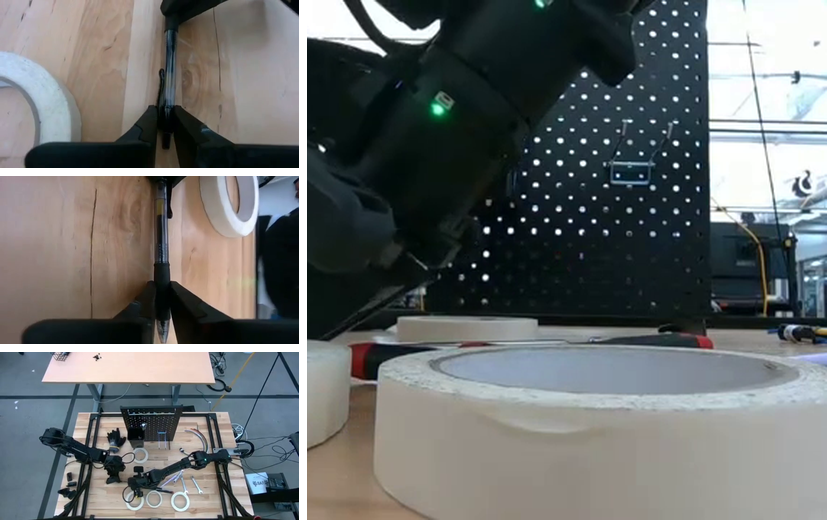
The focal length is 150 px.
gripper lateral delta to the pen seen at (161, 246): left: 0.3 cm
the pen seen at (161, 246) vertical alignment error from the tool axis, hand camera: up: 3.0 cm
